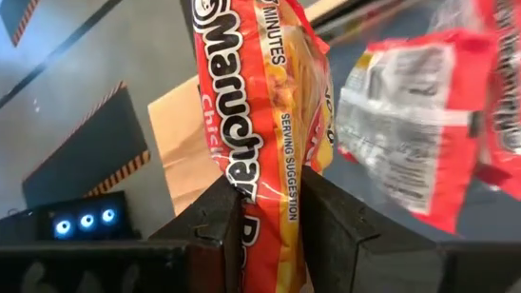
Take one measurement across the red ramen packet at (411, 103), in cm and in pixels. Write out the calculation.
True size ≈ 10.0 cm
Opposite edges: (394, 198), (424, 35)
Size in pixels = √((424 − 394)² + (198 − 35)²) = 166 px
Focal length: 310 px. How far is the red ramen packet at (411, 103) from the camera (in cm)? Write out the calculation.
Distance from the camera = focal length × true size ÷ size in pixels = 310 × 10.0 ÷ 166 = 18.7 cm
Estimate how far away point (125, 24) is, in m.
1.710
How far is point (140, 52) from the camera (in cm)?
164.3
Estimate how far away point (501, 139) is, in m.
0.155
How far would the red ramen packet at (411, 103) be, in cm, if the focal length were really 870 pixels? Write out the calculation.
Distance from the camera = focal length × true size ÷ size in pixels = 870 × 10.0 ÷ 166 = 52.4 cm
